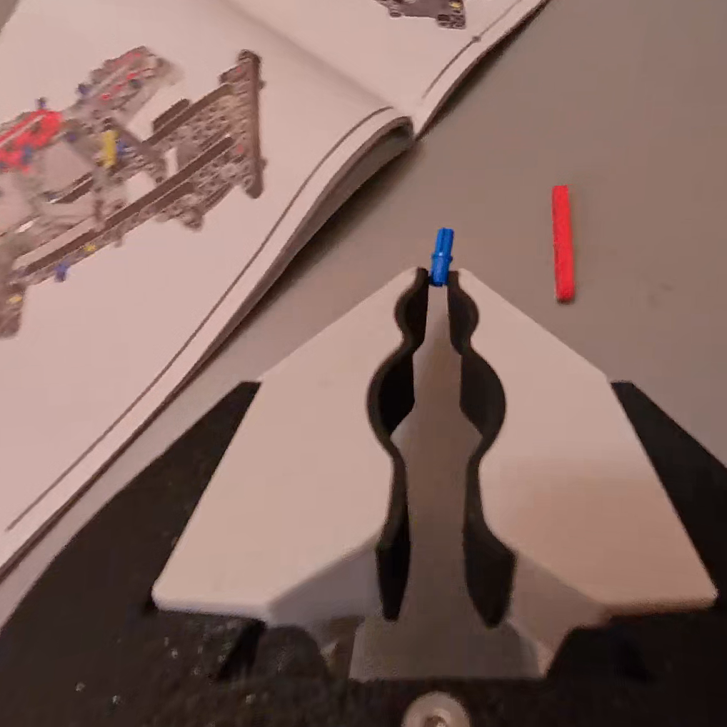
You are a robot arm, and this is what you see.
**Is it the surface at (664,668) or the surface at (422,535) that's closer to the camera?**
the surface at (664,668)

**Tell me how far into the scene the surface at (433,101) sits, measured from the camera.**
189 mm

**How far from the camera would you say the surface at (625,102) is?**
189 mm

**Which of the surface at (395,366) and the surface at (91,330) is the camera farther from?**
the surface at (91,330)

